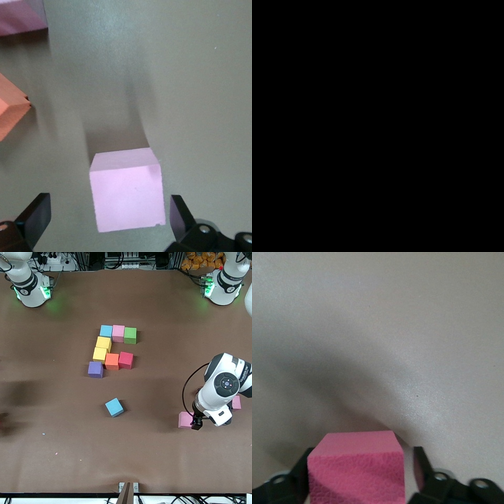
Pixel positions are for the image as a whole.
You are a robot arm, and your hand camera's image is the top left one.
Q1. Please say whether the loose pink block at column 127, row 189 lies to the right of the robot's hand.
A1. yes

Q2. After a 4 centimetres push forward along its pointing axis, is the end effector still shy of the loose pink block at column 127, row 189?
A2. no

